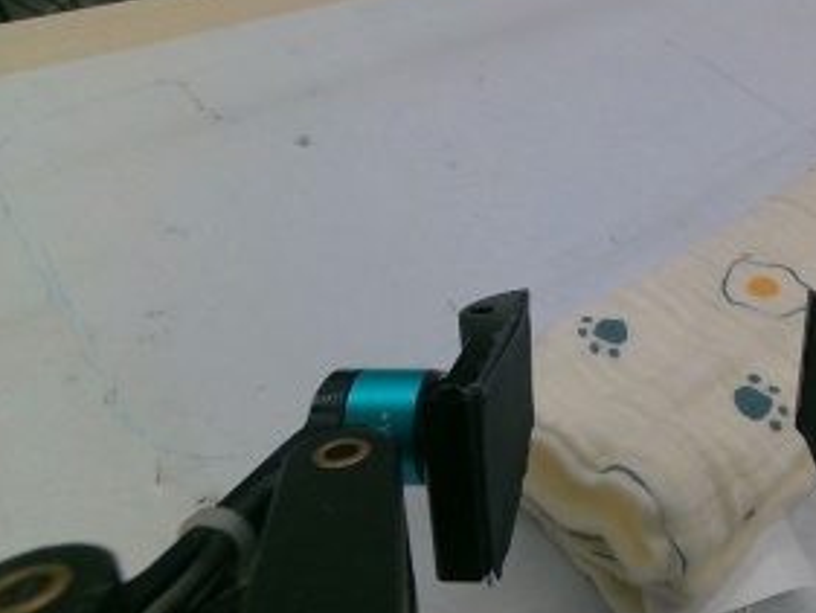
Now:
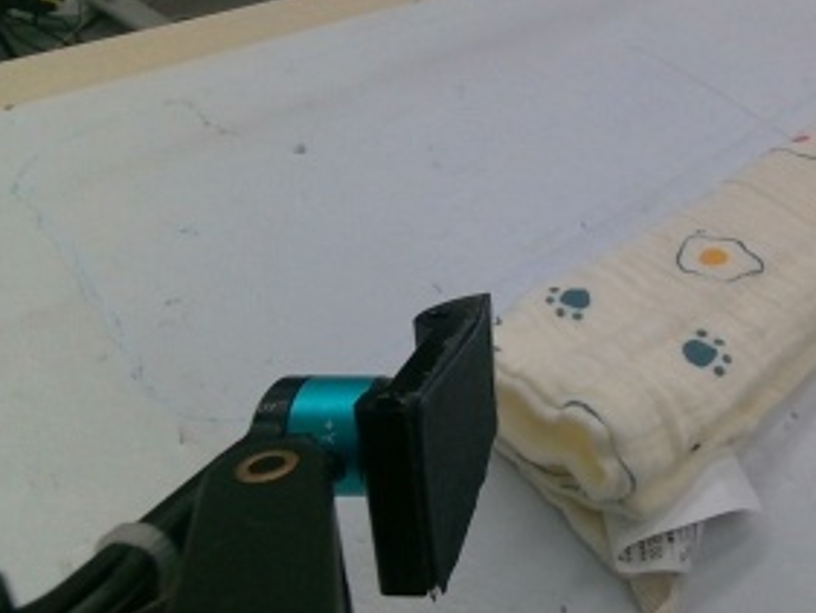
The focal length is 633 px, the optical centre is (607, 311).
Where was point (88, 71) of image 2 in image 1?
[71, 43]
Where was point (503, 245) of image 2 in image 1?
[526, 259]
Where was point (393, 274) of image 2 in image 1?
[403, 289]
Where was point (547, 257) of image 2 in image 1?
[574, 274]
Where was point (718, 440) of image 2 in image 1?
[773, 504]
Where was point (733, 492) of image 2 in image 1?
[788, 566]
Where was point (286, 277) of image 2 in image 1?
[283, 289]
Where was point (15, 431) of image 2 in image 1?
out of view
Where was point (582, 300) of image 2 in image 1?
[618, 334]
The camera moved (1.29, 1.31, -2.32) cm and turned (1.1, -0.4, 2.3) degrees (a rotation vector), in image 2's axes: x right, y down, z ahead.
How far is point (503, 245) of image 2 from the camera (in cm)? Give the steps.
In image 1: (526, 259)
Lens distortion: small
Without the rotation = (526, 259) rotated by (-1.1, 0.4, -2.3) degrees = (529, 274)
Shift in y = 274 - 245 = 29 px
Pixels from centre = 274 - 311 = -37 px
Depth = (focal length · move down - pixels from centre · move ahead) / shift = (633 · 1.31 - (-37) · (-2.32)) / 29 = (829.23 - 85.84) / 29 = 743.39 / 29 = 25.6 cm
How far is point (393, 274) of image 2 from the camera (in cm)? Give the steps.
In image 1: (403, 289)
Lens distortion: small
Without the rotation = (403, 289) rotated by (-1.1, 0.4, -2.3) degrees = (407, 309)
Shift in y = 309 - 274 = 35 px
Pixels from centre = 309 - 311 = -2 px
Depth = (focal length · move down - pixels from centre · move ahead) / shift = (633 · 1.31 - (-2) · (-2.32)) / 35 = (829.23 - 4.64) / 35 = 824.59 / 35 = 23.6 cm
